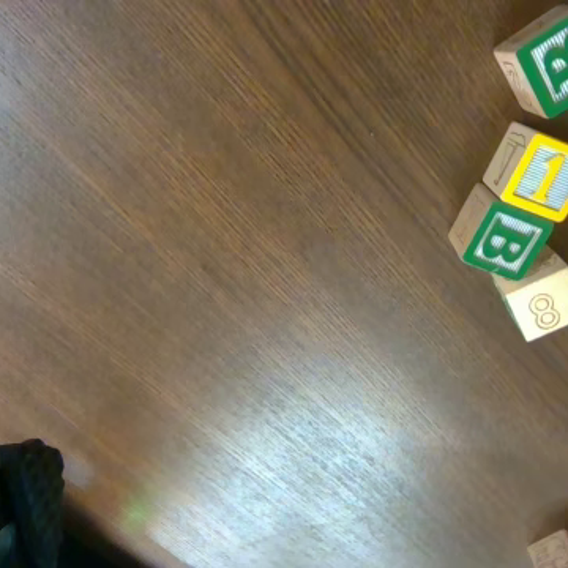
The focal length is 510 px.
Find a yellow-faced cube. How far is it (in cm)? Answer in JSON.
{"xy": [538, 172], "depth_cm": 20.8}
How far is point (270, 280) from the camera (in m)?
0.269
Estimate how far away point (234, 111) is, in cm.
23.2
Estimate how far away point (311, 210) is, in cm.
25.1
